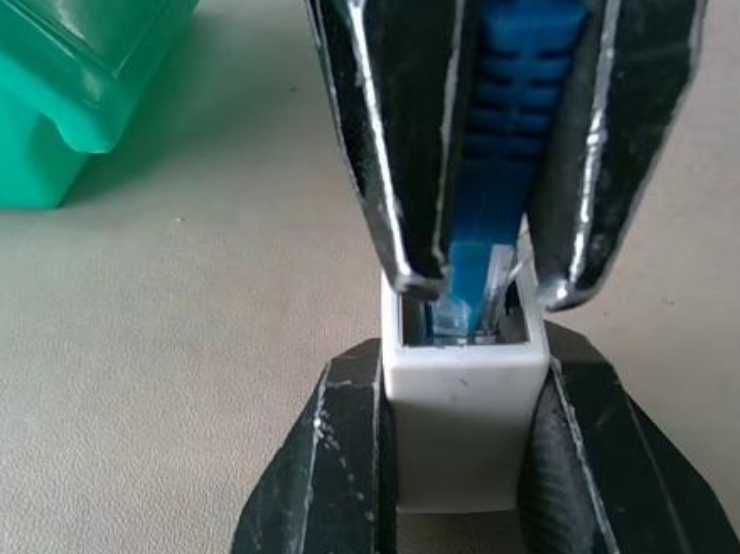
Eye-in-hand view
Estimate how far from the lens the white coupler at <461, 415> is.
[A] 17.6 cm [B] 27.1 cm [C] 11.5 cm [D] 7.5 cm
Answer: D
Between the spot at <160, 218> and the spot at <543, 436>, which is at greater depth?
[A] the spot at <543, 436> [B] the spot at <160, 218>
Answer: B
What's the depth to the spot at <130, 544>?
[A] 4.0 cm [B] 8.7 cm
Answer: B
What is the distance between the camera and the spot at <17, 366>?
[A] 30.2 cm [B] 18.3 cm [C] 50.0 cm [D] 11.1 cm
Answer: D
